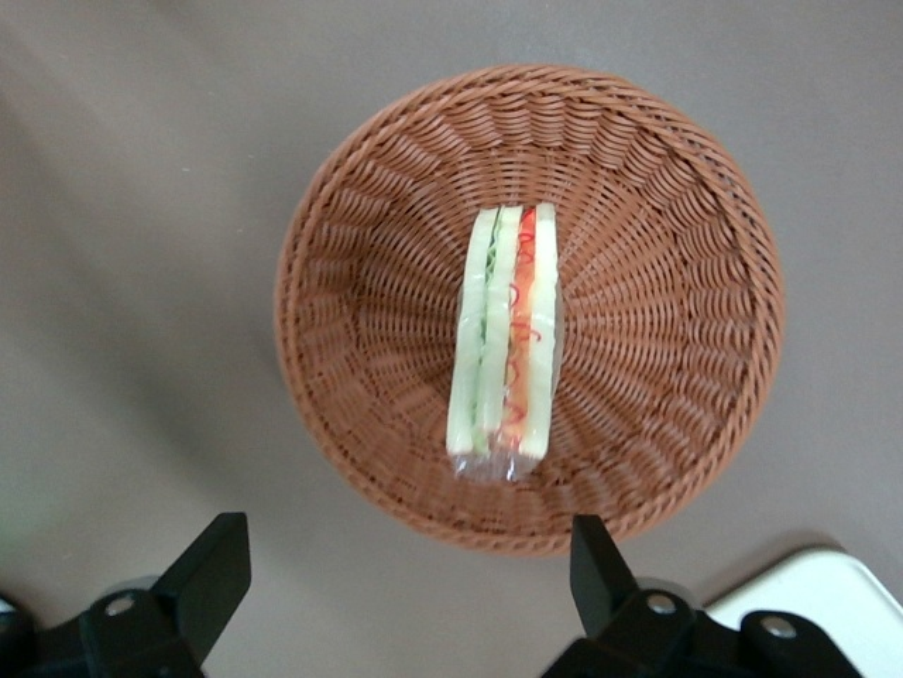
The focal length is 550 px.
The basket at 353,283 has a width of 28.9 cm.
Of the two, the basket at 353,283 and the sandwich at 505,339, the farther is the basket.
